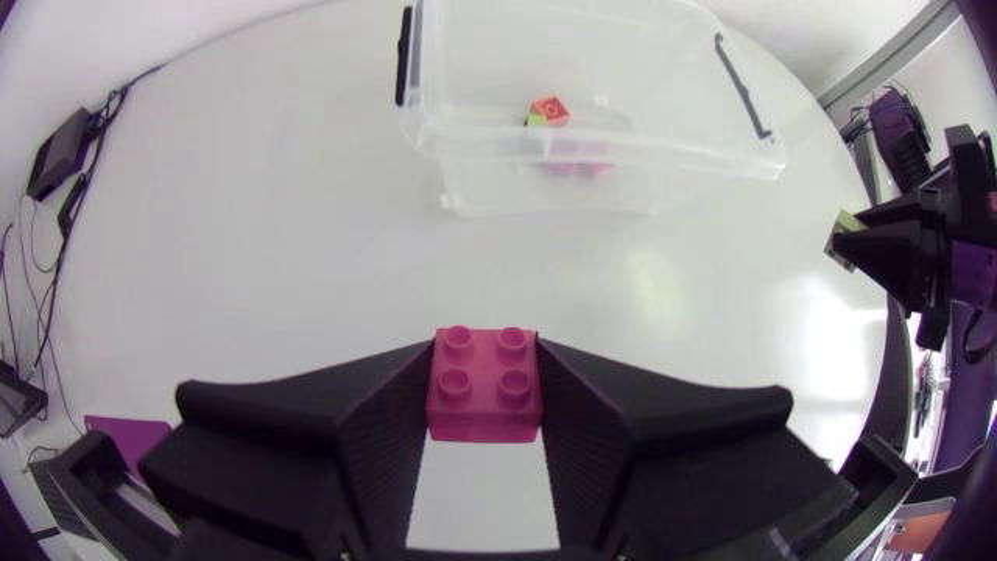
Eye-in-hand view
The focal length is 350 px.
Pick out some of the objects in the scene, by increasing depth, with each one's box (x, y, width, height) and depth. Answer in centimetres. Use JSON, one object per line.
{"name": "red toy brick", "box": [531, 97, 39, 29], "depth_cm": 35.5}
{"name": "clear plastic container", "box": [396, 0, 391, 215], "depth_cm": 37.3}

